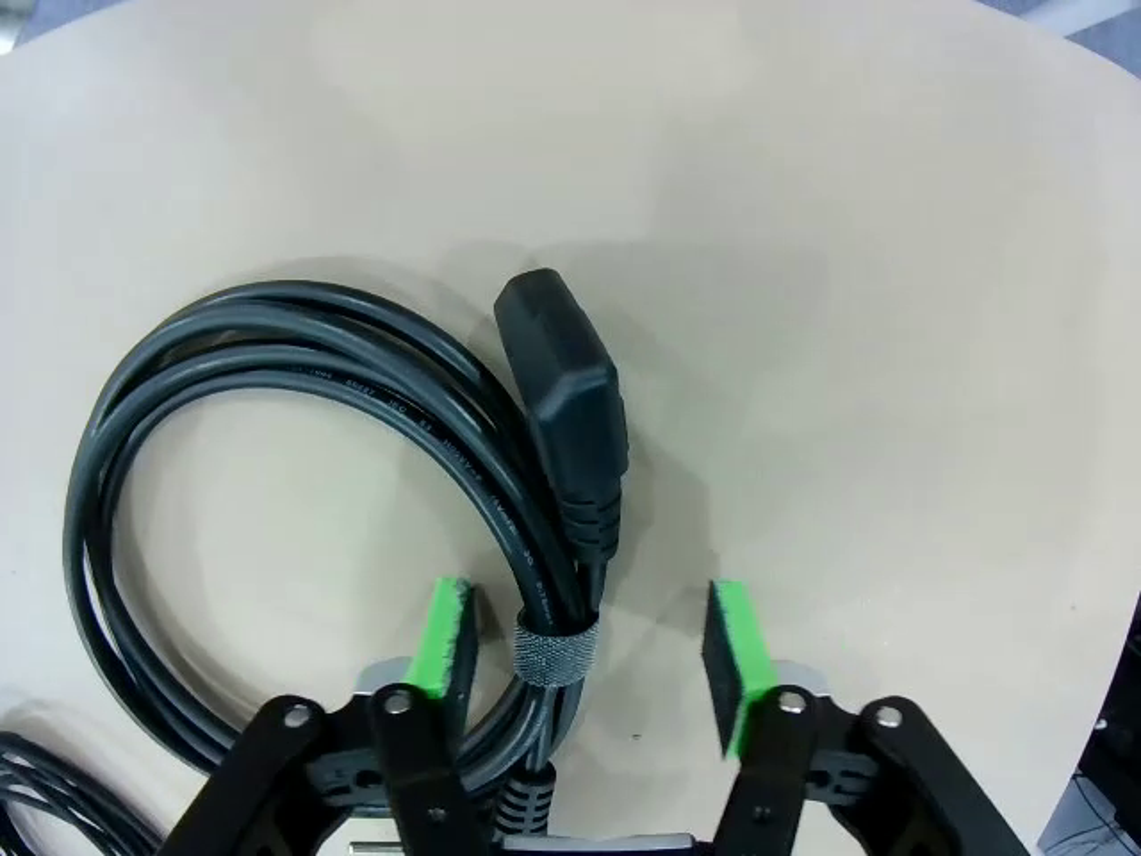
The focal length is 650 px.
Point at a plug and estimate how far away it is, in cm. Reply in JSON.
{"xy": [564, 370], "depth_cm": 10.7}
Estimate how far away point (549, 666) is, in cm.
14.1
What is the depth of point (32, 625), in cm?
16.4
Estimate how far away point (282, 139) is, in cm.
13.1
